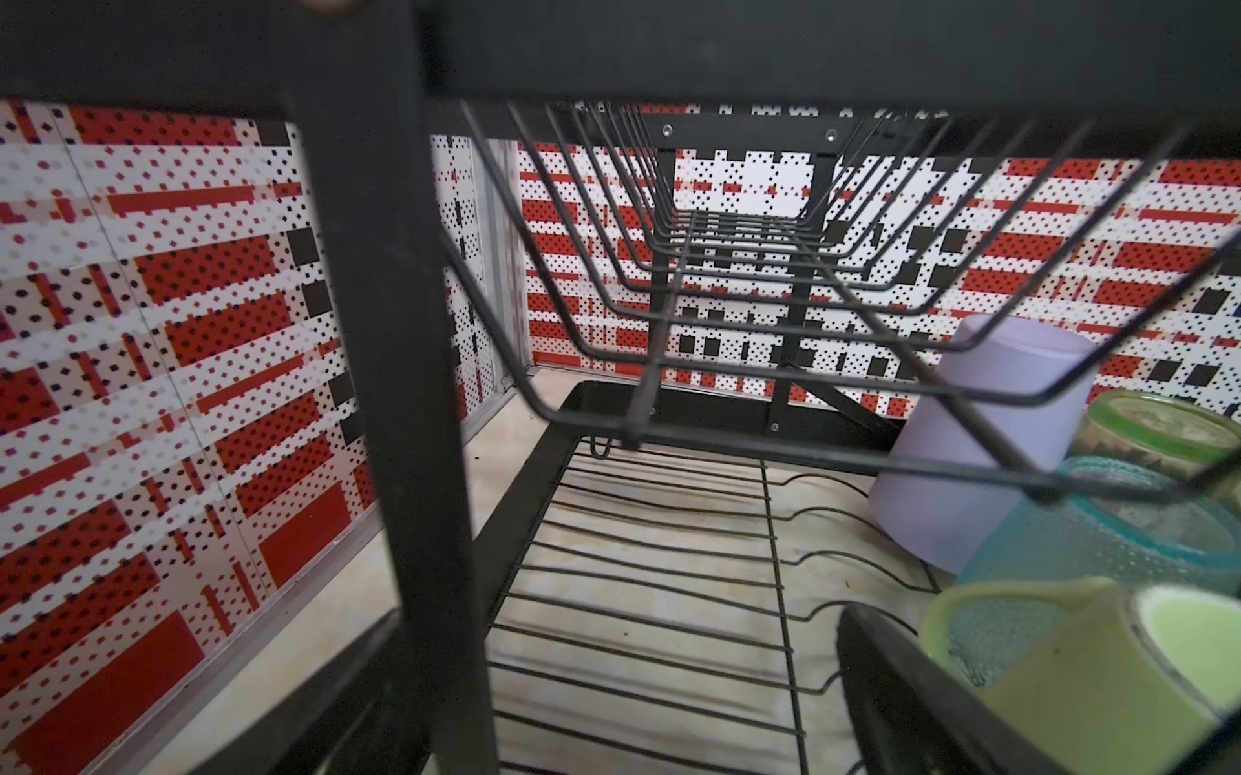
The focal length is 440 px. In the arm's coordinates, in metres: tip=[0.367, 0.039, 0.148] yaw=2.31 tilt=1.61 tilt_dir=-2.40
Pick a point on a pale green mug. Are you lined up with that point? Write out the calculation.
Pale green mug: at (1126, 687)
Where the gripper would land if it went straight down: (627, 629)
Offset right in the image ~ 0.129 m
Offset up in the image ~ 0.005 m, after correcting for the viewing angle (in raw pixels, the point is below the landing spot)
Image right, in the arm's axes = (cos(yaw), sin(yaw)) = (cos(2.31), sin(2.31)) = (-0.674, 0.739)
Image up, in the arm's axes = (-sin(yaw), cos(yaw)) = (-0.739, -0.674)
Move = offset right * image right + offset up * image up = 0.129 * (-0.674, 0.739) + 0.005 * (-0.739, -0.674) = (-0.091, 0.092) m
New position = tip + move = (0.367, 0.039) + (-0.091, 0.092) = (0.276, 0.131) m
Length of the move = sqrt((-0.091)**2 + 0.092**2) = 0.129 m
Lined up (within 0.02 m)? 0.129 >= 0.02, so no
